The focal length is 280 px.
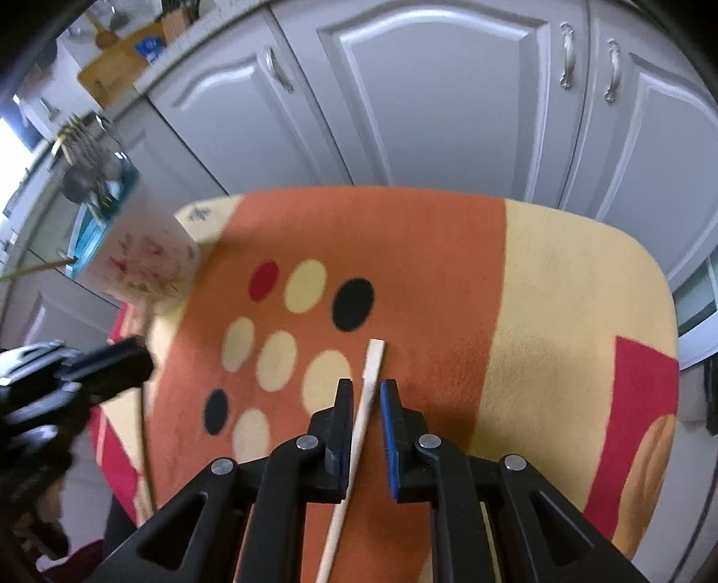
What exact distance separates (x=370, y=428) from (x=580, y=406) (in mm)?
121

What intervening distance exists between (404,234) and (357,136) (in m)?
0.384

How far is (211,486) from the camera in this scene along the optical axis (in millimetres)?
56

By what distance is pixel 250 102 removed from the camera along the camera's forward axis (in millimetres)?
395

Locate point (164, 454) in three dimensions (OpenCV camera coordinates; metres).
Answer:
(-0.171, 0.118, 0.174)

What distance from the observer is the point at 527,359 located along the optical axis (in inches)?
5.22

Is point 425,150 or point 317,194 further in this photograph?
point 425,150

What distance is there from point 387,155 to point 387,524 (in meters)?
0.553

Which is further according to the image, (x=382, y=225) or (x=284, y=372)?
(x=382, y=225)

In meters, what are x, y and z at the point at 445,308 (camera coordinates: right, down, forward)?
(0.049, -0.006, 0.158)

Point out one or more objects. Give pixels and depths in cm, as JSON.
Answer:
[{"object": "cup", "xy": [143, 255], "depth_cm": 17.6}, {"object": "pale flat chopstick", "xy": [374, 358], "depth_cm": 15.7}, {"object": "mat", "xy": [560, 292], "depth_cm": 13.9}]

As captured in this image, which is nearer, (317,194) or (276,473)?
(276,473)

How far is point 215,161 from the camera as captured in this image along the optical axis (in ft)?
1.975

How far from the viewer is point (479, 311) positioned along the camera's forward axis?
0.496 feet

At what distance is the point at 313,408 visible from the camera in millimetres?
157

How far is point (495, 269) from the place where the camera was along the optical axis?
0.516 ft

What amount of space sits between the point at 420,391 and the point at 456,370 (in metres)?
0.023

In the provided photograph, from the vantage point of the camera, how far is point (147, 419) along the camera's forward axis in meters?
0.194
